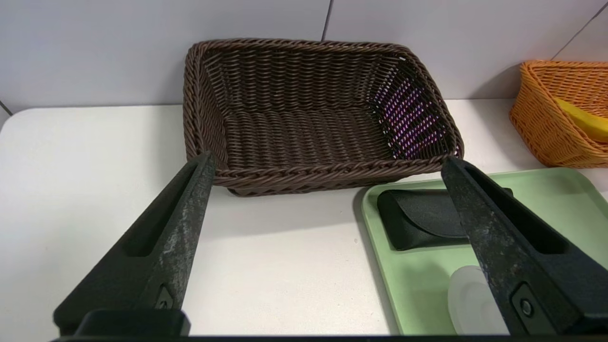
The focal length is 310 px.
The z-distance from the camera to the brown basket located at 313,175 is 290 mm.
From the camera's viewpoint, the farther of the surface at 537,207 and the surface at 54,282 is the surface at 537,207.
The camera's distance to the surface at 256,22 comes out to 359 mm.
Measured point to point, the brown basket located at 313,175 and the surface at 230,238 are 129 mm apart.
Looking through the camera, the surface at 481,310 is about 292 mm away.
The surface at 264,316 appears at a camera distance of 306 mm.
